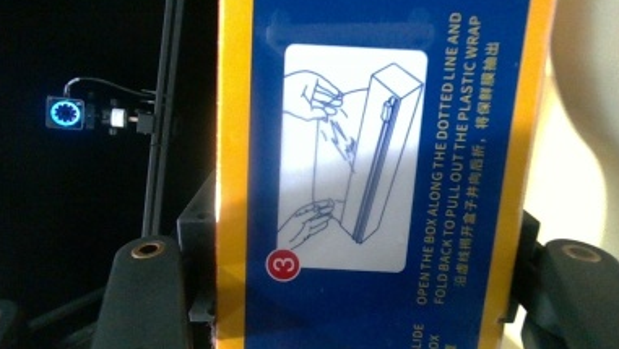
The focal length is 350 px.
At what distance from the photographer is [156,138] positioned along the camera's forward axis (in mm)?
854

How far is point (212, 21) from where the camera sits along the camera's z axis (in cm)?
87.4

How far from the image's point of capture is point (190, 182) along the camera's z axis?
2.998 feet

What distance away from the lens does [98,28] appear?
0.777 m

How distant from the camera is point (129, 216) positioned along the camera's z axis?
0.887m

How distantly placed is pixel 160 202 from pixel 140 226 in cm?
9.2

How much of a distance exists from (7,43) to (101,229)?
17.72 inches

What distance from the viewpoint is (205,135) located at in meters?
0.910

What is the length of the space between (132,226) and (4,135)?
1.094 feet

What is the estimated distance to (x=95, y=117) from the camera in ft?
2.685

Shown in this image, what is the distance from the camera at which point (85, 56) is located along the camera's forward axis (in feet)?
2.556

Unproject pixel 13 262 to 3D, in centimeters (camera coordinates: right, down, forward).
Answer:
(-67.8, 20.1, 79.3)

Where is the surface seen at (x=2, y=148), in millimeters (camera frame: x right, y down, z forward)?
(-659, -56, 740)

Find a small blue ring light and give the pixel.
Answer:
[65, 112]

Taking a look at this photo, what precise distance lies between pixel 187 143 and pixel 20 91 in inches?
14.14

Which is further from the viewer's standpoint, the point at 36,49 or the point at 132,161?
the point at 132,161
